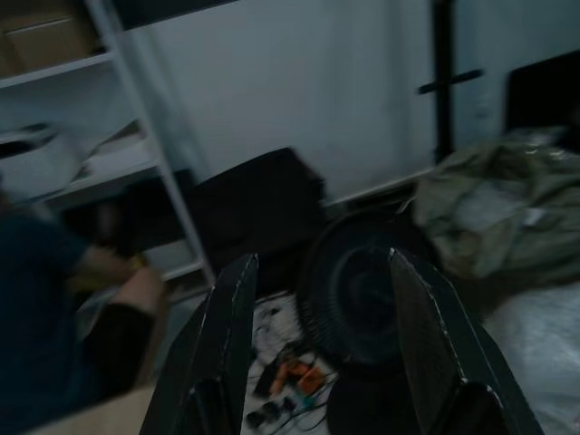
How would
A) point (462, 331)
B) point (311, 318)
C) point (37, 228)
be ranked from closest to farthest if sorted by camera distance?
point (462, 331) < point (311, 318) < point (37, 228)

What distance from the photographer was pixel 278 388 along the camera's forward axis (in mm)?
1029

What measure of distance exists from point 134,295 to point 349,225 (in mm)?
670

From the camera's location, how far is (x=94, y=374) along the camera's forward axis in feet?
2.920

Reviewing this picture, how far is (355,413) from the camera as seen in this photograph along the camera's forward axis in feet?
3.089

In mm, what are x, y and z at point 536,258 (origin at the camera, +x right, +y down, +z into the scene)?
(556, 97, 842)

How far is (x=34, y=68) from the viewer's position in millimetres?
1076

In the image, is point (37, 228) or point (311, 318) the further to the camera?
point (37, 228)

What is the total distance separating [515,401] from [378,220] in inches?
27.02

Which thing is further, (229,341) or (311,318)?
(311,318)

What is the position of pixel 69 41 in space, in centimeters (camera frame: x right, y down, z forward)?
(-65.5, -51.1, 107.0)

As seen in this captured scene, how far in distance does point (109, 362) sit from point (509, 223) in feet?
3.384

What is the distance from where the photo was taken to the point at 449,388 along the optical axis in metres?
0.069

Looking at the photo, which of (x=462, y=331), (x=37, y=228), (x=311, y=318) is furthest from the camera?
(x=37, y=228)

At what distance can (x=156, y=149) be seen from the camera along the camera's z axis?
1206 millimetres

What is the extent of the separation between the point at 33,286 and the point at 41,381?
0.708 feet

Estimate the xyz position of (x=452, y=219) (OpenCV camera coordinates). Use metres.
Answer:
(0.414, 0.009, 0.962)

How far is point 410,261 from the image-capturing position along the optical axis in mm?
97

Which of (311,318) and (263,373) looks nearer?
(311,318)

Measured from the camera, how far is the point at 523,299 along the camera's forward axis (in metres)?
0.883

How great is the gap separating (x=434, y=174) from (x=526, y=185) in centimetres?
24.2

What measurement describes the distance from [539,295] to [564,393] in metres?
0.209

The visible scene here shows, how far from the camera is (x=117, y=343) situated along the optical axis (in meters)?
0.940
